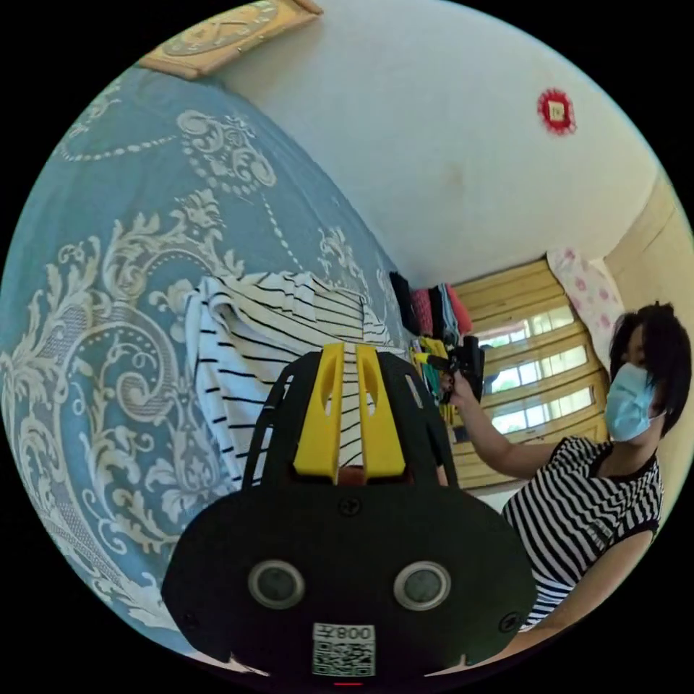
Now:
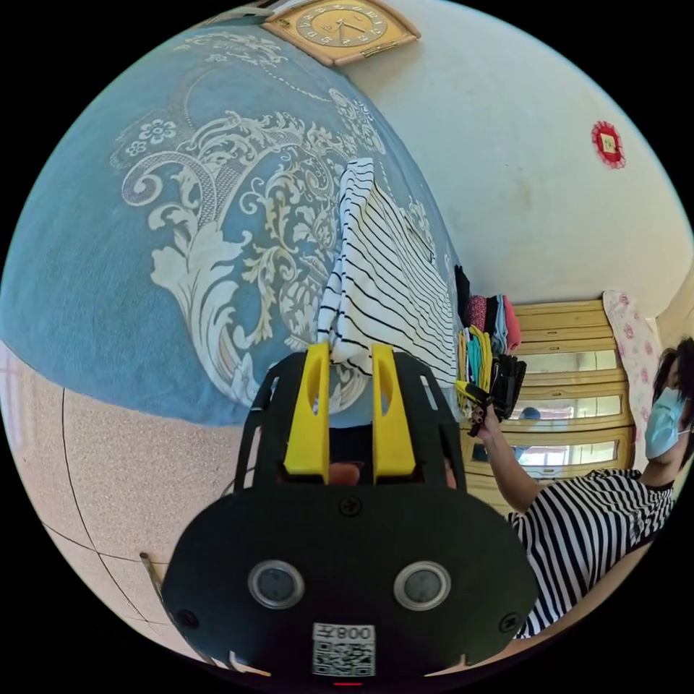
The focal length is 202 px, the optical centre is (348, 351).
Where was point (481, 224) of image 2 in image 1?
[411, 220]
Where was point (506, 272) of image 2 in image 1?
[444, 260]
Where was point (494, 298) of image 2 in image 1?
[436, 289]
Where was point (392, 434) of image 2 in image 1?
moved
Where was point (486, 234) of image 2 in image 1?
[417, 229]
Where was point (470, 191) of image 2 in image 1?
[394, 188]
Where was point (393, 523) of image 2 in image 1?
on the gripper
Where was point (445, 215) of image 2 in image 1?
[369, 221]
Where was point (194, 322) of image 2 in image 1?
out of view
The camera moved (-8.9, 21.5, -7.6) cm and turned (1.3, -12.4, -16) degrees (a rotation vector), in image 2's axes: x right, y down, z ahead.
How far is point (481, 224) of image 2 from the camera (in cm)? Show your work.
Same point in image 1: (411, 220)
Lens distortion: too large to triangulate
Depth by eye ≈ 89.4 cm
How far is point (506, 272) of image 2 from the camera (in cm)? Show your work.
Same point in image 1: (444, 260)
Lens distortion: too large to triangulate
Depth by eye ≈ 120.7 cm
